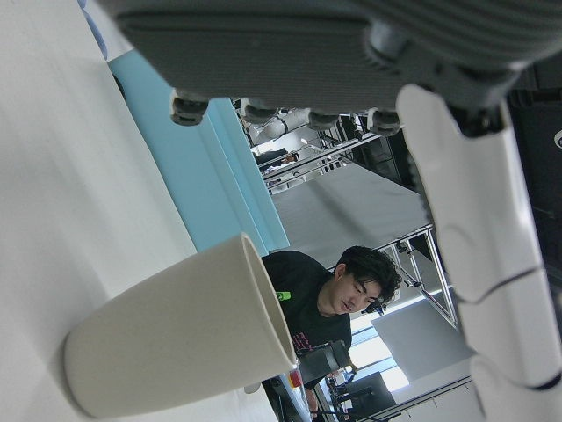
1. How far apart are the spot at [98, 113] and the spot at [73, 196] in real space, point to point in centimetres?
around 14.7 centimeters
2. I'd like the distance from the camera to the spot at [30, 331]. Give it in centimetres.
around 19.2 centimeters
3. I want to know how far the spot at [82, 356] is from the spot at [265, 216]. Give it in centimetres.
around 36.5 centimeters
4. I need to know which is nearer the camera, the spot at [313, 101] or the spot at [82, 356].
the spot at [313, 101]
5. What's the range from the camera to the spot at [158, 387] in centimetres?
around 19.6 centimeters
